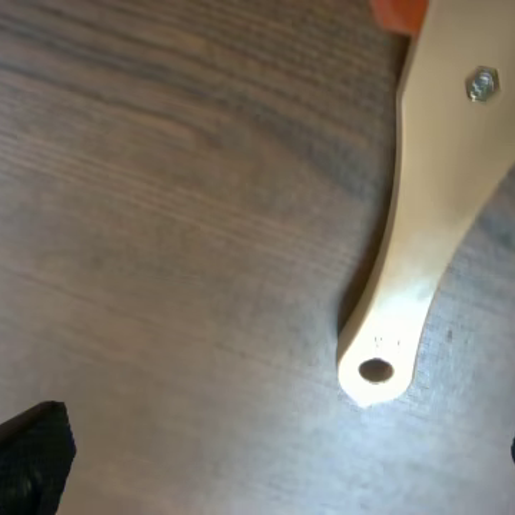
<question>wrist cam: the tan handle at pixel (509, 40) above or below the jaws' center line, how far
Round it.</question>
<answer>0.07 m up</answer>
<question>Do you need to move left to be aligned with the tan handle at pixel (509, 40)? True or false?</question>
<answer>false</answer>
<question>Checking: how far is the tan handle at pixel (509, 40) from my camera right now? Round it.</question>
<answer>0.10 m</answer>
